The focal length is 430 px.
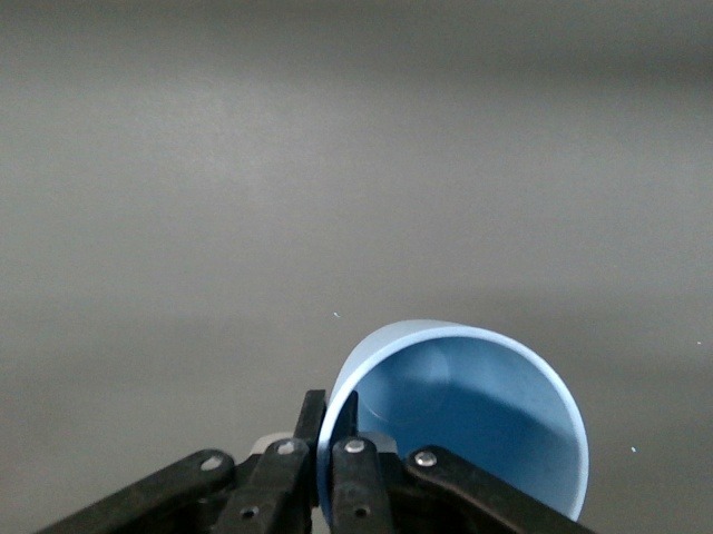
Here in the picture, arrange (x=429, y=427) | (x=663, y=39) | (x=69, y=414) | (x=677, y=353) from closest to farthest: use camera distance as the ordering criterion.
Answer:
(x=429, y=427), (x=663, y=39), (x=677, y=353), (x=69, y=414)

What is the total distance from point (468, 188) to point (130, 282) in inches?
16.74

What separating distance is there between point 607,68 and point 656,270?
239mm

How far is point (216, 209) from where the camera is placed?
1.687ft

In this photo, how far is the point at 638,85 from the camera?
0.474 m

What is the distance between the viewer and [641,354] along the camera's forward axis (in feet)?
1.710

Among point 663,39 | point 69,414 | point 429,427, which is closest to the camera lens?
point 429,427

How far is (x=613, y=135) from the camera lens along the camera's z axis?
19.04 inches

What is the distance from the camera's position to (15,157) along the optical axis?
1.688 feet

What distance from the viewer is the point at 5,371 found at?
0.559 metres

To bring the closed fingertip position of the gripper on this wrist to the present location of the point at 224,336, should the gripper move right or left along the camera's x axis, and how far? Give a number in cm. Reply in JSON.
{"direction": "left", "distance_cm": 15.9}

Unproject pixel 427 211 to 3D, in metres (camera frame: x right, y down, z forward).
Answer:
(0.079, -0.070, 0.505)

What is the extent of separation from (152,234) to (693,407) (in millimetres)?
698

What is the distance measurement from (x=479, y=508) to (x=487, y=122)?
467mm

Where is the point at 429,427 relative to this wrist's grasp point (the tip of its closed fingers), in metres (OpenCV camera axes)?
(0.050, 0.026, 0.080)

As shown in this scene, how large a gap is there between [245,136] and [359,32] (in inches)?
6.79

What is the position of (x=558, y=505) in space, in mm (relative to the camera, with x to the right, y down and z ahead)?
(67, 79, 145)

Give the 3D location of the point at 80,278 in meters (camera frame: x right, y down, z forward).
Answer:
(-0.349, 0.009, 0.535)

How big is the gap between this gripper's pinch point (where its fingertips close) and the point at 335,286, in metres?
0.362

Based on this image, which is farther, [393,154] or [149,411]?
[149,411]

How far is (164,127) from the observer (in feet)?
1.647

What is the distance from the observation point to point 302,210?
0.511 meters

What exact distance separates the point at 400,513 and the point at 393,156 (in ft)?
1.427

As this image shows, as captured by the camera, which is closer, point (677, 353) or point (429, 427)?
point (429, 427)

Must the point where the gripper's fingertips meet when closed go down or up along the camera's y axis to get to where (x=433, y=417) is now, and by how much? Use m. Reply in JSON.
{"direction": "down", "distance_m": 0.022}

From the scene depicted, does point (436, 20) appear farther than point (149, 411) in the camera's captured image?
No

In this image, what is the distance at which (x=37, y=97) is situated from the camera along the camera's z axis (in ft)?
1.649
